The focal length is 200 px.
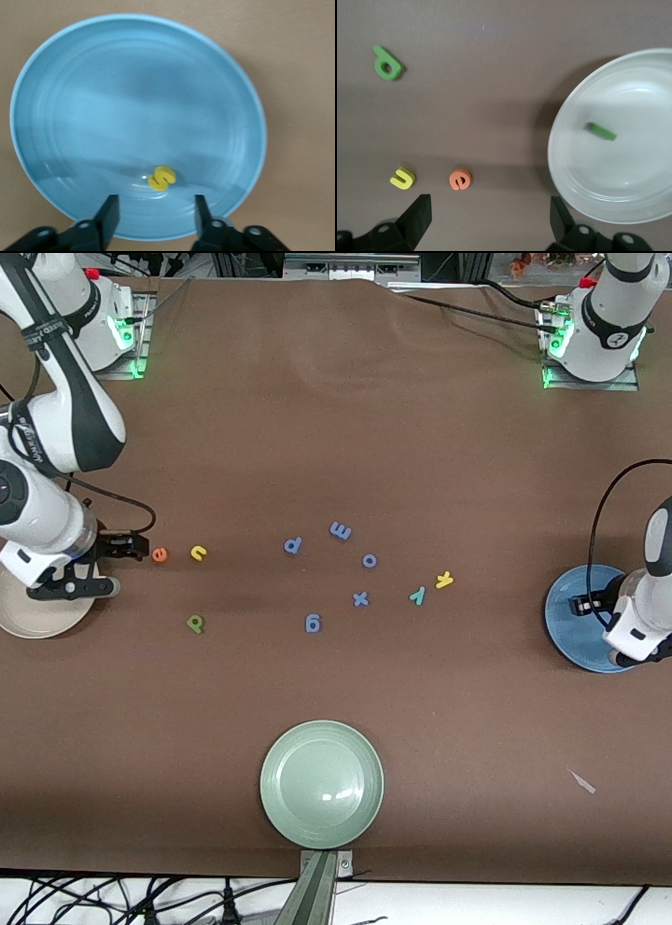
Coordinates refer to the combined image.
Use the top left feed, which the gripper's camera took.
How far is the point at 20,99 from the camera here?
0.146 metres

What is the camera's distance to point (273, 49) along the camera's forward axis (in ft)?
0.490

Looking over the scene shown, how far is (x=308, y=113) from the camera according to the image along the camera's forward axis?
16.9 cm

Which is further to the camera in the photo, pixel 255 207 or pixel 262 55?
pixel 255 207

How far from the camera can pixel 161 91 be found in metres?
0.159

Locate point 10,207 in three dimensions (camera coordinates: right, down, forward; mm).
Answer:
(-174, 88, 221)

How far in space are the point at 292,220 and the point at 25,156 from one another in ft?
0.881

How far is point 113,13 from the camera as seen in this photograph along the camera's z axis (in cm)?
14.3

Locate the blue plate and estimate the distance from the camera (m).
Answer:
(79, 104), 0.164 m

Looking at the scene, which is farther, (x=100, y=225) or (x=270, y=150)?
(x=270, y=150)

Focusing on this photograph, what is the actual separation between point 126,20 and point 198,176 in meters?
0.139

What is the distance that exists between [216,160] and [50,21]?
0.555 ft

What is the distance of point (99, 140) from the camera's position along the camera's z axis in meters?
0.177

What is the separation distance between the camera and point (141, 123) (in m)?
0.171

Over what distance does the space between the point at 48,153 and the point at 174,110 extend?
0.115m

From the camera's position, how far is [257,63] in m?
0.154

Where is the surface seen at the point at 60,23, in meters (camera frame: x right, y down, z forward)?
(-0.079, -0.076, 0.146)

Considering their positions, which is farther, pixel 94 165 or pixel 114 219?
pixel 94 165
